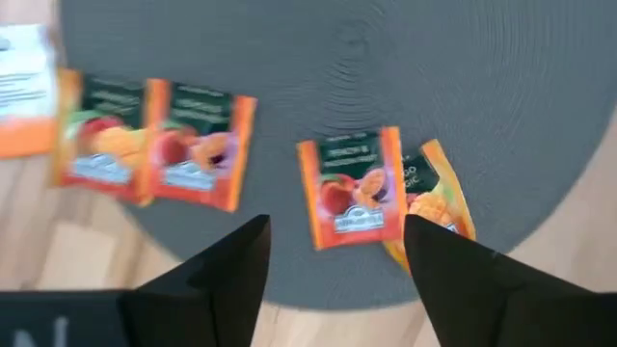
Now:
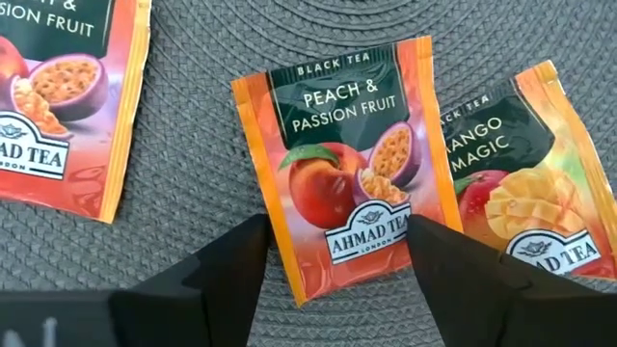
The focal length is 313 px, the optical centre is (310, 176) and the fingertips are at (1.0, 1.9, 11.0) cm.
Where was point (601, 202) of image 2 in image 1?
[462, 209]
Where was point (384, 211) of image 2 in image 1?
[365, 211]
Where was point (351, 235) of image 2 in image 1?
[347, 220]
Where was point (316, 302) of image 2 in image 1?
[328, 249]
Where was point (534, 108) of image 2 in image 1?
[431, 163]
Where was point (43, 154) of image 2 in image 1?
[204, 180]
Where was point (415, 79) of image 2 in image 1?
[390, 148]
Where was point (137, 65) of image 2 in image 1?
[245, 136]
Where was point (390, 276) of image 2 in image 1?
[369, 242]
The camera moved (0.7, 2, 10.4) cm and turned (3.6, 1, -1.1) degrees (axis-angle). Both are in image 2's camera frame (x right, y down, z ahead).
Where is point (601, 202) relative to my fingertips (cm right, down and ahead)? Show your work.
Same point in image 1: (462, 209)
Lens distortion: small
Without the rotation = (462, 209) rotated by (-3.6, -1, 1.1) degrees = (456, 232)
Disparity in x = 456 - 601 = -145 px
Pixels from centre = 456 - 310 = 146 px
Depth = (focal length * move right - pixels from centre * move ahead) / disparity = (313 * 0.7 - 146 * 10.4) / (-145) = (219.1 - 1518.4) / (-145) = -1299.3 / (-145) = 9.0 cm
Right of the camera = (x - centre x) * depth / focal length = (601 - 310) * 9.0 / 313 = 8.4 cm
Down from the camera = (y - centre y) * depth / focal length = (202 - 176) * 9.0 / 313 = 0.7 cm
From the fingertips = (right, down, depth) - fingertips = (8.4, 0.7, 9.0) - (1.0, 1.9, 11.0) = (7.4, -1.2, -2.0) cm
Between the fingers? no
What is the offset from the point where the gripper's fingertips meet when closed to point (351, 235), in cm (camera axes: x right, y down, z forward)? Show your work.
Same point in image 1: (347, 220)
Lens distortion: small
Without the rotation = (347, 220) rotated by (-3.6, -1, 1.1) degrees = (341, 241)
Disparity in x = 341 - 351 = -10 px
Pixels from centre = 341 - 310 = 31 px
Depth = (focal length * move right - pixels from centre * move ahead) / disparity = (313 * 0.7 - 31 * 10.4) / (-10) = (219.1 - 322.4) / (-10) = -103.3 / (-10) = 10.3 cm
Right of the camera = (x - centre x) * depth / focal length = (351 - 310) * 10.3 / 313 = 1.3 cm
Down from the camera = (y - centre y) * depth / focal length = (235 - 176) * 10.3 / 313 = 1.9 cm
From the fingertips = (right, down, depth) - fingertips = (1.3, 1.9, 10.3) - (1.0, 1.9, 11.0) = (0.3, 0.0, -0.7) cm
Between the fingers? yes
